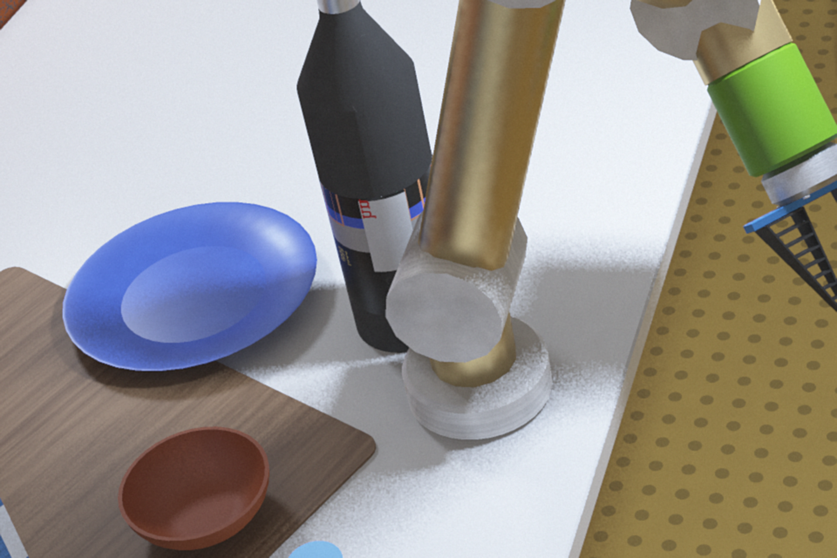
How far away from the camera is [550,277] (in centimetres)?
134.1

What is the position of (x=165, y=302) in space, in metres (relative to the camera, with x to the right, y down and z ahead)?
(-0.215, 0.020, 1.389)

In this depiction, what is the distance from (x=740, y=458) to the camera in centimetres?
230.0

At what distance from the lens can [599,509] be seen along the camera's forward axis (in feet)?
7.448

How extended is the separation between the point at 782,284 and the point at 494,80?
1638 mm

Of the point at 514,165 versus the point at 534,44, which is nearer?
the point at 534,44

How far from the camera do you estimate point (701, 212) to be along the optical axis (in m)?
2.738

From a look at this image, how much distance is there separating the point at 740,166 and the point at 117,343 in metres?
1.693

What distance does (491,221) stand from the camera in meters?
1.103

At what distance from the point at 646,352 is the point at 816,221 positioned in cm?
40.4

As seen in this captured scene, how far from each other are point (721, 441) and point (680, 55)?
4.311 feet

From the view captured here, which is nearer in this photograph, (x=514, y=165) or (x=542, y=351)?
(x=514, y=165)

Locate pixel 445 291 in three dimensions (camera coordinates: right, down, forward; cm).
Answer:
(1.9, 0.9, 112.8)

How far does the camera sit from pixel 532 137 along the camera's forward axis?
1.069 m

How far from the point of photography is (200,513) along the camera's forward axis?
1.191 metres

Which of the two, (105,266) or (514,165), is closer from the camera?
(514,165)

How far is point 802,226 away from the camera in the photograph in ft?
3.619

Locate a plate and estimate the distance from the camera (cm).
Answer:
(189, 286), 140.1 cm
